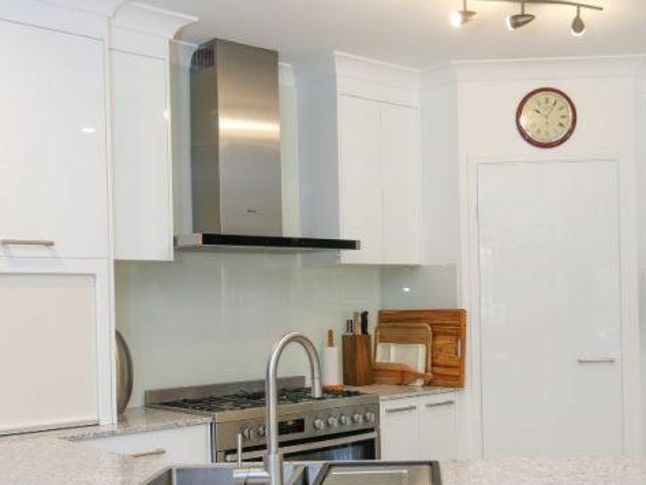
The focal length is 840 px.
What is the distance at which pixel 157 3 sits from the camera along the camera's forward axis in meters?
3.44

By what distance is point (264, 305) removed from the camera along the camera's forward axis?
4256 mm

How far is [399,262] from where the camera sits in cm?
435

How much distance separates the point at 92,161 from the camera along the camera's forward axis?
3238mm

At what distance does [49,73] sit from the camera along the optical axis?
3166 mm

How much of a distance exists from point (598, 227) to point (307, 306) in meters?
1.54

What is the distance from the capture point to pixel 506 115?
4229mm

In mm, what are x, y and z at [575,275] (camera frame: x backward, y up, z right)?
(-4097, -163, 1261)

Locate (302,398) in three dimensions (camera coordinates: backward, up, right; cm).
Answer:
(-377, -70, -9)

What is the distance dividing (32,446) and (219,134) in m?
1.63

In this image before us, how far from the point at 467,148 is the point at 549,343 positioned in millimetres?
1066

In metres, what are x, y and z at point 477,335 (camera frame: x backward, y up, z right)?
(-4.15, -0.47, 0.78)

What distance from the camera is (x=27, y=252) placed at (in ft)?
10.1

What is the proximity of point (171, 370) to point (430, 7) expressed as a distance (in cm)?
196

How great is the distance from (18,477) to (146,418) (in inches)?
45.4

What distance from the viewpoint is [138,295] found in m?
3.83

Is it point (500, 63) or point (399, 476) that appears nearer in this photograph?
point (399, 476)

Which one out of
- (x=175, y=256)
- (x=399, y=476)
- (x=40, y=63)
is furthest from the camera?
(x=175, y=256)

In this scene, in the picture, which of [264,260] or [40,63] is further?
[264,260]

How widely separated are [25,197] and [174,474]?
1.28 m

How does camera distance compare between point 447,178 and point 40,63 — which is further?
point 447,178

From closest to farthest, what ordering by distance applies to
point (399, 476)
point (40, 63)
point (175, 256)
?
1. point (399, 476)
2. point (40, 63)
3. point (175, 256)

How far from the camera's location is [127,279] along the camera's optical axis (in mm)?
3805
